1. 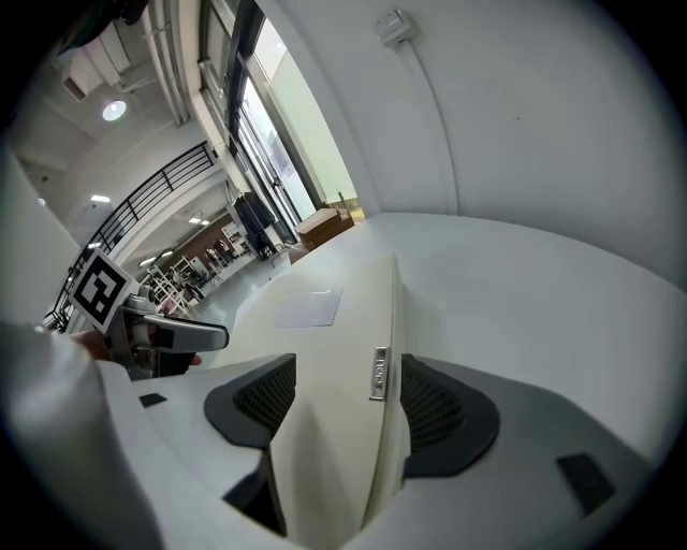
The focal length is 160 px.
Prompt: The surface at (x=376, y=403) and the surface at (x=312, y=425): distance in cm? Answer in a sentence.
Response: In the real scene, the surface at (x=376, y=403) and the surface at (x=312, y=425) are separated by 4.8 centimeters, point to point.

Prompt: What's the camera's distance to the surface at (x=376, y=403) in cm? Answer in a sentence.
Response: The surface at (x=376, y=403) lies at roughly 8.6 centimeters from the camera.

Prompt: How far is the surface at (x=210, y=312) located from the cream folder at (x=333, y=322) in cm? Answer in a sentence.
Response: The surface at (x=210, y=312) and the cream folder at (x=333, y=322) are 375.5 centimeters apart.

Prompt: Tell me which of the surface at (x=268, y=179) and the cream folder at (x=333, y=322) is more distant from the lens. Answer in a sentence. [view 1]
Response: Comparing how far the surface at (x=268, y=179) and the cream folder at (x=333, y=322) are from the camera, the farther is the surface at (x=268, y=179).

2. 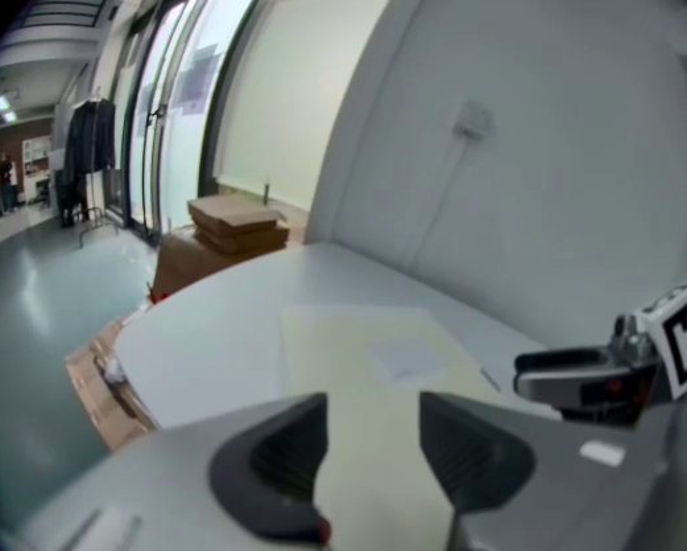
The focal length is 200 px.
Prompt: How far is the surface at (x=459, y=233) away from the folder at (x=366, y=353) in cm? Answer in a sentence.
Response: The direct distance between the surface at (x=459, y=233) and the folder at (x=366, y=353) works out to 50.1 centimeters.

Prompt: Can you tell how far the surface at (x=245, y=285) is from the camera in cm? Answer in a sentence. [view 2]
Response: Seen from the camera, the surface at (x=245, y=285) lies at a depth of 35.7 centimeters.

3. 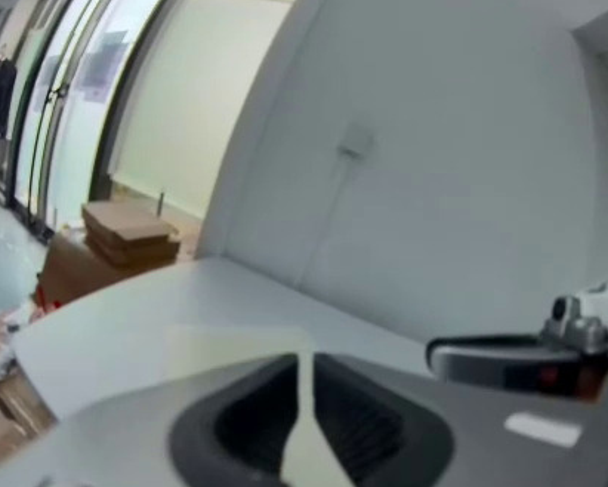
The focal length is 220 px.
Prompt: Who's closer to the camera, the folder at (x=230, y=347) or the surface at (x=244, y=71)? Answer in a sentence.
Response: Looking at the folder at (x=230, y=347) and the surface at (x=244, y=71), what sits nearer the lens is the folder at (x=230, y=347).

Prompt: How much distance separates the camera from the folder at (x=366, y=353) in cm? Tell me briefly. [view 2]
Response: The folder at (x=366, y=353) sits 20.8 centimeters from the camera.

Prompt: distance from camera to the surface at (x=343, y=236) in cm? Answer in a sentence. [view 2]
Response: By my estimate, the surface at (x=343, y=236) is 66.6 centimeters from the camera.

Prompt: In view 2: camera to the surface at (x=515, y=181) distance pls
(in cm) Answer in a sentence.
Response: In camera coordinates, the surface at (x=515, y=181) has a depth of 41.6 centimeters.

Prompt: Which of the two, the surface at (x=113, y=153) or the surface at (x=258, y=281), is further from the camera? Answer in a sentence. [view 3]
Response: Between the surface at (x=113, y=153) and the surface at (x=258, y=281), the greater distance from the camera belongs to the surface at (x=113, y=153).

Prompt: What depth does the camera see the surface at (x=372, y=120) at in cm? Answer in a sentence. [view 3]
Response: The image puts the surface at (x=372, y=120) at a depth of 61.3 centimeters.

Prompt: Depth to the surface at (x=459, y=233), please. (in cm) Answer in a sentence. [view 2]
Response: From where the picture was taken, the surface at (x=459, y=233) is about 52.9 centimeters away.

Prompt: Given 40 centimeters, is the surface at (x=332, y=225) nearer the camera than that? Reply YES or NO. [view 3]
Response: NO.

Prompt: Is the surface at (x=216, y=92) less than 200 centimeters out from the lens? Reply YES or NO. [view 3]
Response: YES.

